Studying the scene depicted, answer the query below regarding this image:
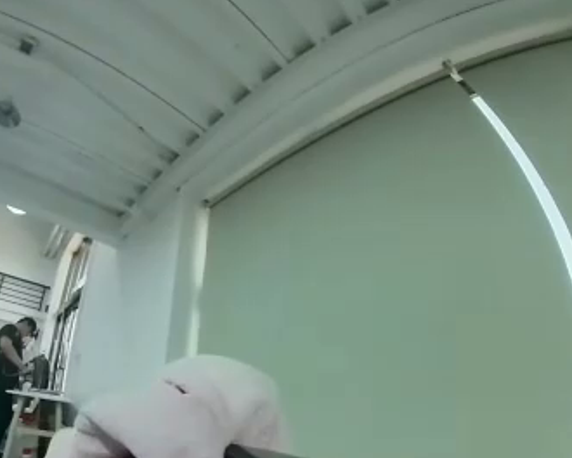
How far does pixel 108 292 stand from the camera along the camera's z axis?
2.215 m

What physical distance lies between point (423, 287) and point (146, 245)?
6.520 ft

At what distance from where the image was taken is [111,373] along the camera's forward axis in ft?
4.956

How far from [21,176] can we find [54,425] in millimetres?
2456

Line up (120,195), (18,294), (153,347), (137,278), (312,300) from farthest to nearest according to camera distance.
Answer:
1. (18,294)
2. (120,195)
3. (137,278)
4. (153,347)
5. (312,300)

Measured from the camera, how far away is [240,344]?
1.272m

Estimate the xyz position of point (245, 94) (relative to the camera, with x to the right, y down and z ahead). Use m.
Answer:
(-0.233, -0.918, 1.794)

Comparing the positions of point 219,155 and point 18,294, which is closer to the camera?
point 219,155

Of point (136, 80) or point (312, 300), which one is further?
point (136, 80)

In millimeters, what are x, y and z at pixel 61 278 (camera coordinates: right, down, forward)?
(-5461, 882, 4898)

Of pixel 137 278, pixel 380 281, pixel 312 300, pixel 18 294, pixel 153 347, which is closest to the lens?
pixel 380 281

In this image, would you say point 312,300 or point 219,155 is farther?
point 219,155

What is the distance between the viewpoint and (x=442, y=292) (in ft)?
3.025

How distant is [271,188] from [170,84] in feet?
3.133

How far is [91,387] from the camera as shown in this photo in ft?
5.394

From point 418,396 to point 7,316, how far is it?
8.078m

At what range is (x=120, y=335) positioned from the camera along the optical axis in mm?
1671

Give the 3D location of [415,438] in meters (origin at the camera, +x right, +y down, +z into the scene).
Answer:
(0.486, 0.641, 0.697)

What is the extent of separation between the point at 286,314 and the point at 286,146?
3.435 feet

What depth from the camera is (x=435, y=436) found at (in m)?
0.670

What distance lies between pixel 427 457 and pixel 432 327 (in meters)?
0.439

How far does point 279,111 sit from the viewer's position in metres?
1.670

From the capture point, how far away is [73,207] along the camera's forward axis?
2.173 m
